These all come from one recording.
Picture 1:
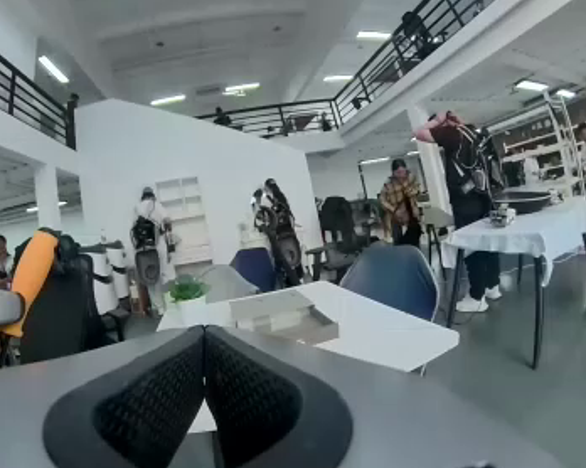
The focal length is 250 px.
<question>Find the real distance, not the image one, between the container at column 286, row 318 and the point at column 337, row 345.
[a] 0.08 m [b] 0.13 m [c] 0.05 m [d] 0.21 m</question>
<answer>[d]</answer>
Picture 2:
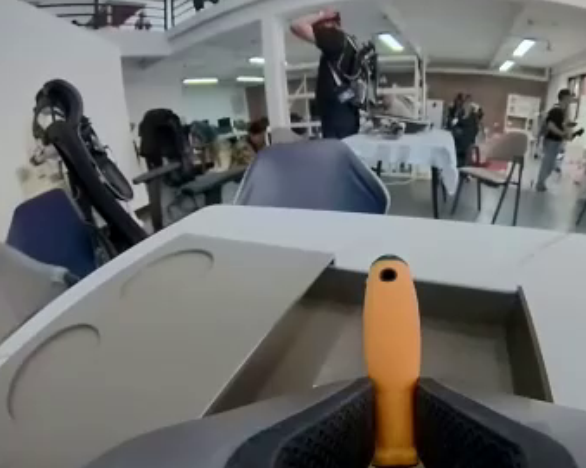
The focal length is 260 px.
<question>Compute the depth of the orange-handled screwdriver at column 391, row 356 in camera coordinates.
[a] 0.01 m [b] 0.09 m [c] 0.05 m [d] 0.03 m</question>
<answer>[b]</answer>
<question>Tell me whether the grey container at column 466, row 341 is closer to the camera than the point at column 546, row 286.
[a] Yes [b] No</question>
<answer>[a]</answer>
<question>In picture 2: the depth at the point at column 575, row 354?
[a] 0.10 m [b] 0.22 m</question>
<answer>[a]</answer>
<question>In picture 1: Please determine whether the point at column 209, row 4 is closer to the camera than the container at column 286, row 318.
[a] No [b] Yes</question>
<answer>[a]</answer>
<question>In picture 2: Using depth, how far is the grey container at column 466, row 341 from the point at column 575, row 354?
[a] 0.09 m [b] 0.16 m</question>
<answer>[a]</answer>
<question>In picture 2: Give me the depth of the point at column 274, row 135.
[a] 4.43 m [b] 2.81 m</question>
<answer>[b]</answer>
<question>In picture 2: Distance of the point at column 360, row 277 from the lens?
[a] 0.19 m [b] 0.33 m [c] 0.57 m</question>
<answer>[a]</answer>
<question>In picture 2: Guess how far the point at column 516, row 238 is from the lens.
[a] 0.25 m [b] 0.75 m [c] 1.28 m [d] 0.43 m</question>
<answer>[a]</answer>
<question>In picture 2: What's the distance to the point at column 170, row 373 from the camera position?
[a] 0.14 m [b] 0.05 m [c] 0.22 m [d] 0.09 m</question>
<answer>[a]</answer>
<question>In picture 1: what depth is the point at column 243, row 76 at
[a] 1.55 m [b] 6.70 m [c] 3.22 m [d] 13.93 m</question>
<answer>[b]</answer>
